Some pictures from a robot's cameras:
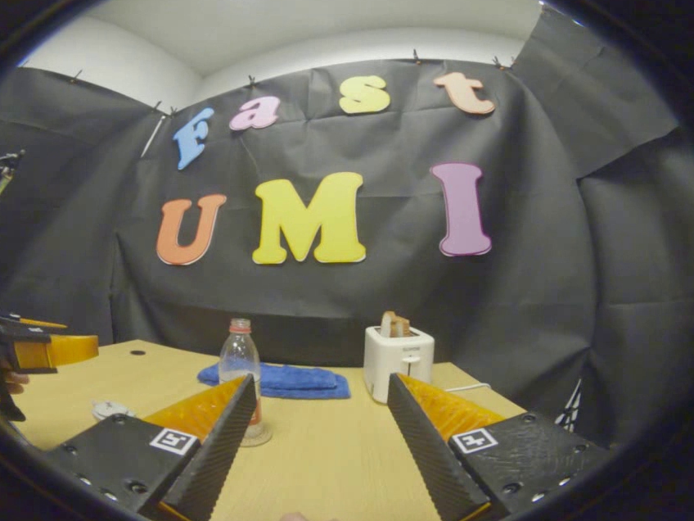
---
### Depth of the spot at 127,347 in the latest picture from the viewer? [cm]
Its depth is about 65.7 cm.

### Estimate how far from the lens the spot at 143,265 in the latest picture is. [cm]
Approximately 87.3 cm.

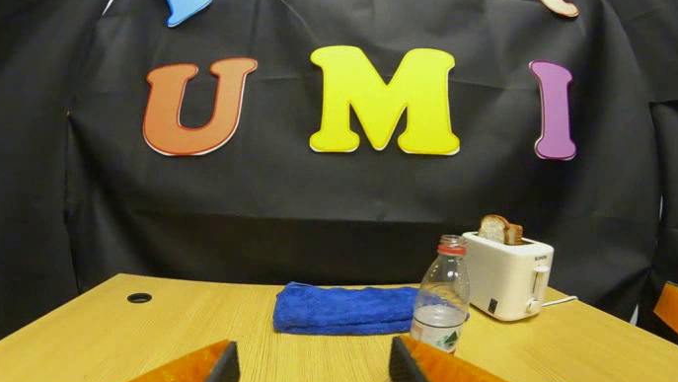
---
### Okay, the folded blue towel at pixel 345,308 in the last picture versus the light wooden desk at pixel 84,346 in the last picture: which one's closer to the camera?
Should be the light wooden desk.

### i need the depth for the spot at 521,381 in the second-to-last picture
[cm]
Roughly 55.6 cm from the viewpoint.

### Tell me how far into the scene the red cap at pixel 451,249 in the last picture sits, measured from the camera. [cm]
27.8 cm, roughly.

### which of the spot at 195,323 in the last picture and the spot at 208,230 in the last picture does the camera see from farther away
That would be the spot at 208,230 in the last picture.

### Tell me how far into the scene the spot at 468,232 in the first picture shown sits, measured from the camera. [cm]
Somewhere near 66.7 cm.

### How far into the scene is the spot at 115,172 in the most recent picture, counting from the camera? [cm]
About 64.3 cm.

